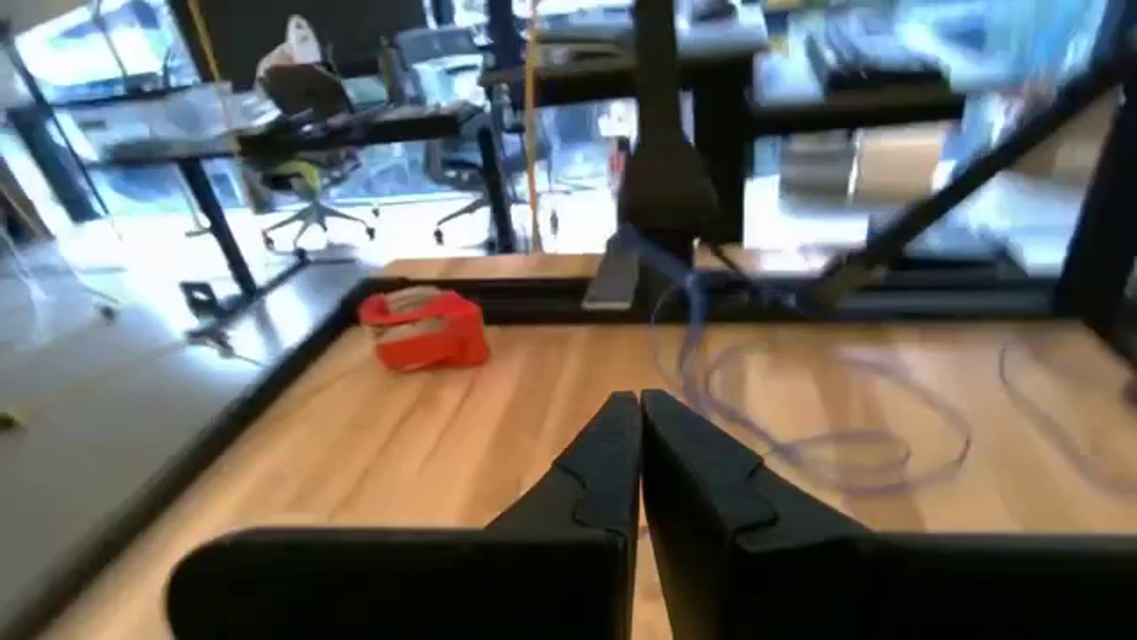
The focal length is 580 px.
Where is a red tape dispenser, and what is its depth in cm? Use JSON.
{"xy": [420, 319], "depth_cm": 55.0}
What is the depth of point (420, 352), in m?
0.543
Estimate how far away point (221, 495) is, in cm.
44.7
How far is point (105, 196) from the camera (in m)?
3.896
